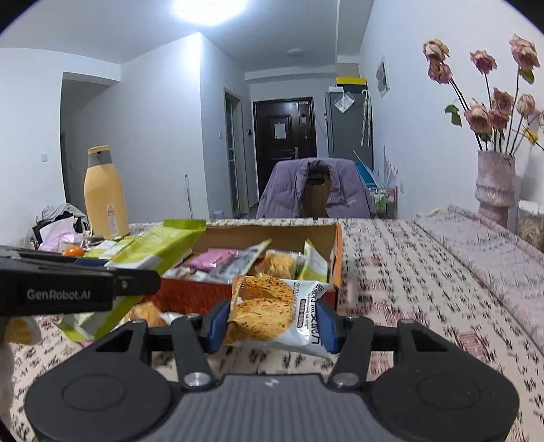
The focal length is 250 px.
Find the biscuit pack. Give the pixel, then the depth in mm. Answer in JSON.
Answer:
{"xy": [269, 309], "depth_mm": 140}

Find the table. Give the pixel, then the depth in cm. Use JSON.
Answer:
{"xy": [408, 272], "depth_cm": 38.6}

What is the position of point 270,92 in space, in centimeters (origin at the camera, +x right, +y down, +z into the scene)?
(-3.8, -292.4, 420.9)

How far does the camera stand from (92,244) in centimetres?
58.8

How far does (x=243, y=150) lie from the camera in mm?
4103

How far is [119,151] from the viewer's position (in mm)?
2849

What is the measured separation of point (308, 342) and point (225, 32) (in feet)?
11.888

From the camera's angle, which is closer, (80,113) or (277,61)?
(80,113)

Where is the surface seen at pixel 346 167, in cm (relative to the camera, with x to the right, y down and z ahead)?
(37.6, -40.1, 121.1)

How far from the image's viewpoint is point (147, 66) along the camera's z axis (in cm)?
240.5

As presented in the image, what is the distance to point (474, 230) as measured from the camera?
0.508 meters

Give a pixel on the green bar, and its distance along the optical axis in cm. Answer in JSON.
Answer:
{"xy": [150, 252], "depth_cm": 18.0}

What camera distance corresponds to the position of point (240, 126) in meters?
3.949

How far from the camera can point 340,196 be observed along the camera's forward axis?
3.978 ft

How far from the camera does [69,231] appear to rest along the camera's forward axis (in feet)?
1.868

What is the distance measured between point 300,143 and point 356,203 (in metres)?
3.723

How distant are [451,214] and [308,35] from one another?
332.9 centimetres

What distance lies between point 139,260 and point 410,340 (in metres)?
0.178

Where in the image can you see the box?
(335, 252)

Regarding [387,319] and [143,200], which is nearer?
[387,319]

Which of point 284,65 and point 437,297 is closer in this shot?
point 437,297
